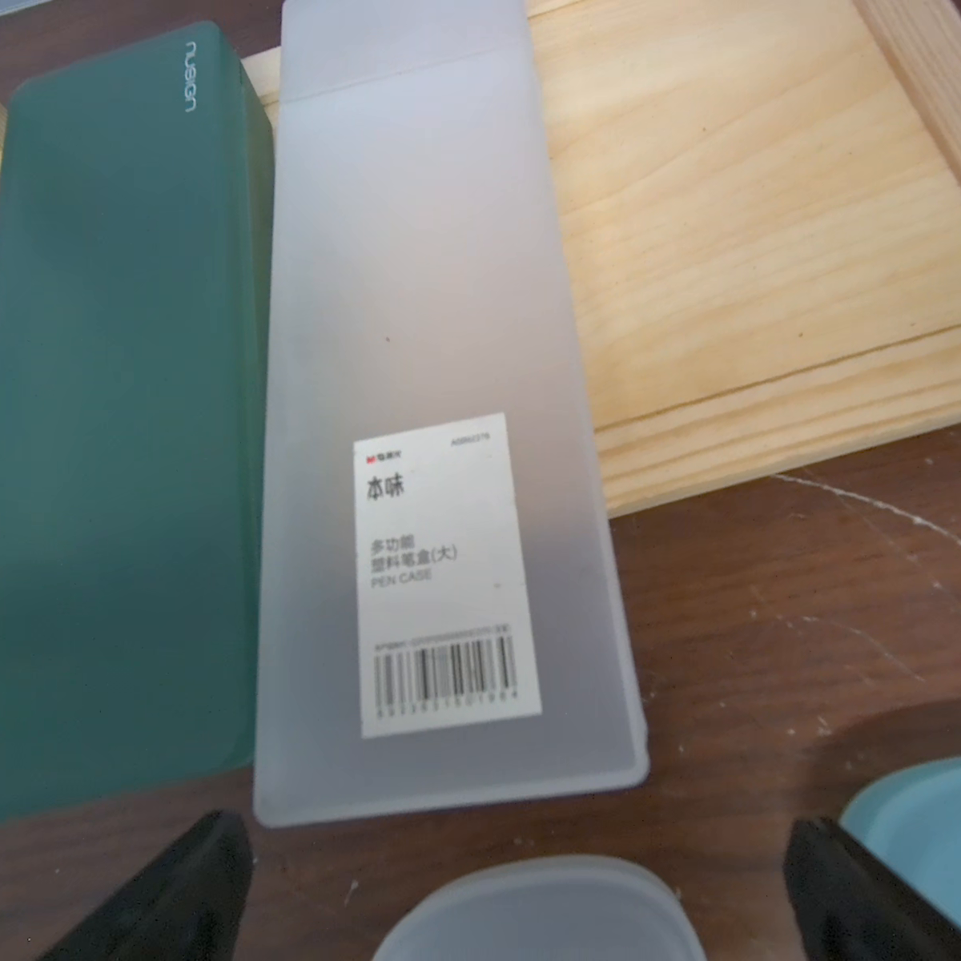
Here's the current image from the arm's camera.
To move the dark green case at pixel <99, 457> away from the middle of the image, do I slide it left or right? left
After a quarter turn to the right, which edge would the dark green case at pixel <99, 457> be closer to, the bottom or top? top
